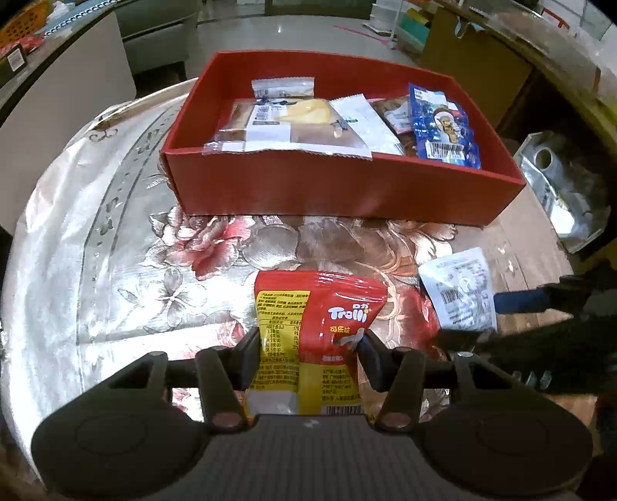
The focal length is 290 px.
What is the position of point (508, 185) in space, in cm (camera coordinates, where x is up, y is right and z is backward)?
(6.6, 16.0, -18.7)

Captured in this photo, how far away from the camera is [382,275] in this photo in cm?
21.2

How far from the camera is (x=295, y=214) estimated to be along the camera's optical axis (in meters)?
0.222

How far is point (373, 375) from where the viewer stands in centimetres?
11.2

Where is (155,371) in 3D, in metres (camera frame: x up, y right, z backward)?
(-0.033, -0.049, -0.076)

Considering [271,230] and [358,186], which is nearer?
[358,186]

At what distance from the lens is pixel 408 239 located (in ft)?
0.751

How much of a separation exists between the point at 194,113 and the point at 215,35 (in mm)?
1373

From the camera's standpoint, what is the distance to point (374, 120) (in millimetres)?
257

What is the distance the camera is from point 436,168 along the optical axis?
0.176 metres

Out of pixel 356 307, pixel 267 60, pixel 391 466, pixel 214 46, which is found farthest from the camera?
pixel 214 46

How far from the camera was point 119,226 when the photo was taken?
20.3cm

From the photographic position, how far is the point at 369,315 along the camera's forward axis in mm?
140

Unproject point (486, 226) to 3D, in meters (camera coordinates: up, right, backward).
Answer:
(0.041, 0.178, -0.249)

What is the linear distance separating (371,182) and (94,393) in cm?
19.2

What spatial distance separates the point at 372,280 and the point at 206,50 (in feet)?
4.309

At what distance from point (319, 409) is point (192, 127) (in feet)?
0.707

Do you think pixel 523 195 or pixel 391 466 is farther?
pixel 523 195

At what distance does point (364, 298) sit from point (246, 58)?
28.0 cm

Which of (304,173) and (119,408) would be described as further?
(304,173)

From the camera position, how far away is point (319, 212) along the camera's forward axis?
222 millimetres

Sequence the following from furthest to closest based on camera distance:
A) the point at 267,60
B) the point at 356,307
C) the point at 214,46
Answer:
the point at 214,46 → the point at 267,60 → the point at 356,307

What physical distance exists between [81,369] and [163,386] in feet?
0.518
